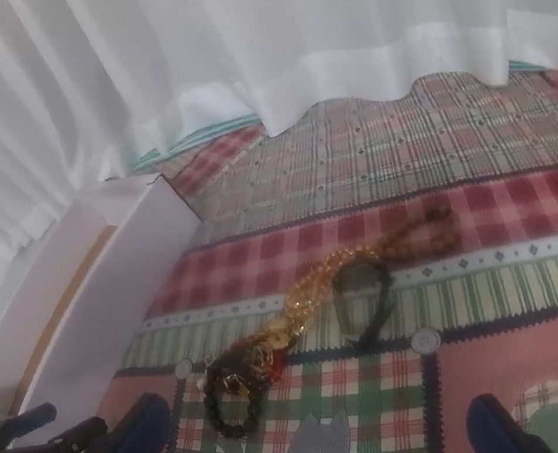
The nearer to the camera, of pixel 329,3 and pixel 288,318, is pixel 288,318.
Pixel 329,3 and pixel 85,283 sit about 474 millimetres from each other.
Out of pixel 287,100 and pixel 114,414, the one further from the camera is pixel 287,100.
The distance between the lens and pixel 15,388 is 497 millimetres.
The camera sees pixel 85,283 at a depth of 365 millimetres.
